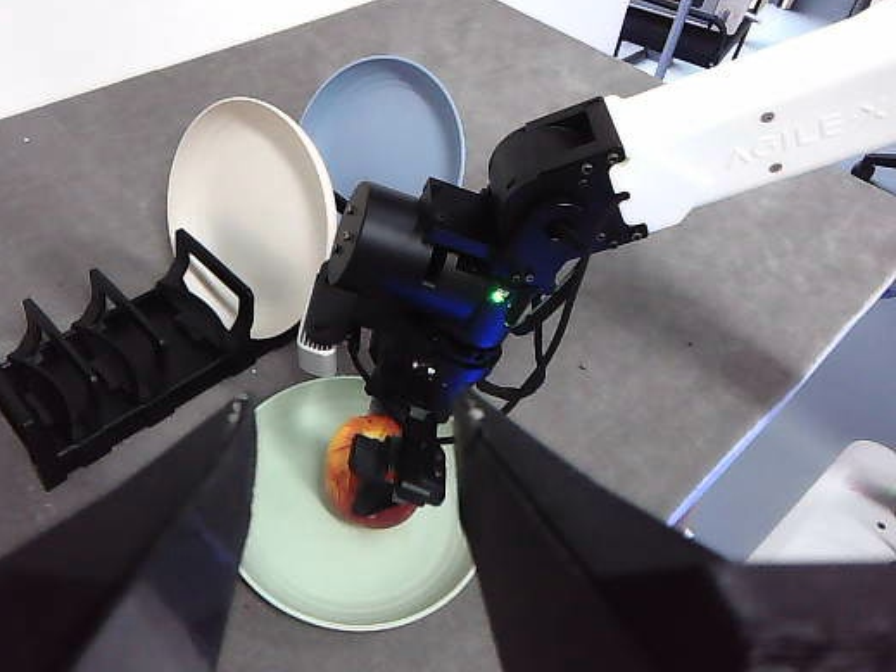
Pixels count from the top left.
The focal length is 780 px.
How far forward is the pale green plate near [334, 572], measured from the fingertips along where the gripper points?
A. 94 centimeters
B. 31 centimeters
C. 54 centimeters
B.

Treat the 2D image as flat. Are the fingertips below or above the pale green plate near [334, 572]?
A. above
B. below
A.

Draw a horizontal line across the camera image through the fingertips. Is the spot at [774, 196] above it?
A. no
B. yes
B.

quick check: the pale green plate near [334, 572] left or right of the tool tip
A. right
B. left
B.

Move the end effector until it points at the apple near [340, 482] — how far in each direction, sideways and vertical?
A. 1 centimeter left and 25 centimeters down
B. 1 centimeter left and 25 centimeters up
A.

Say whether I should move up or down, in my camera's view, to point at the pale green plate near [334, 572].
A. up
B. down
B.

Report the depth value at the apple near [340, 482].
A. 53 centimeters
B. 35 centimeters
A.

